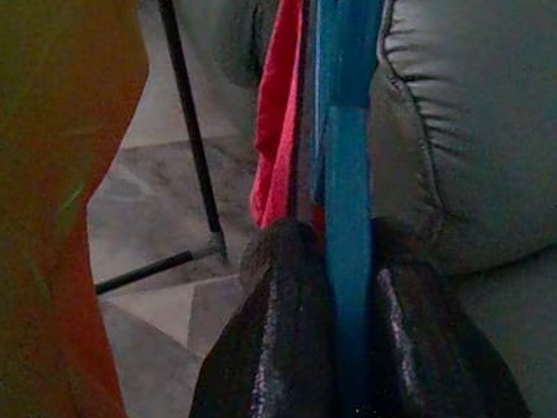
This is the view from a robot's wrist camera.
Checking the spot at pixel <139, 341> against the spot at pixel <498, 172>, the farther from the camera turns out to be the spot at pixel <139, 341>.
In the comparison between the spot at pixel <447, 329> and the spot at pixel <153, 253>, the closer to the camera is the spot at pixel <447, 329>.
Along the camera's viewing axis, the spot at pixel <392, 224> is 81 millimetres out.
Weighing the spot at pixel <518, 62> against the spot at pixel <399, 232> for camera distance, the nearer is the spot at pixel <399, 232>.
